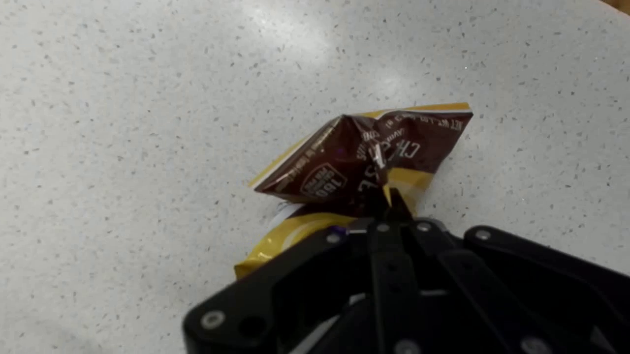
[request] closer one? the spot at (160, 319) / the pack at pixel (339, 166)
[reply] The pack at pixel (339, 166)
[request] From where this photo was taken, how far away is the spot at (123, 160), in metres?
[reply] 0.221 metres
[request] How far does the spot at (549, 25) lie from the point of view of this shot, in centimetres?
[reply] 21.5 centimetres
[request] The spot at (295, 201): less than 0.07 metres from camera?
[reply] No
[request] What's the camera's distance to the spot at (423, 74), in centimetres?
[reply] 21.7 centimetres
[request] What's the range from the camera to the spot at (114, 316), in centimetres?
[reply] 22.5 centimetres
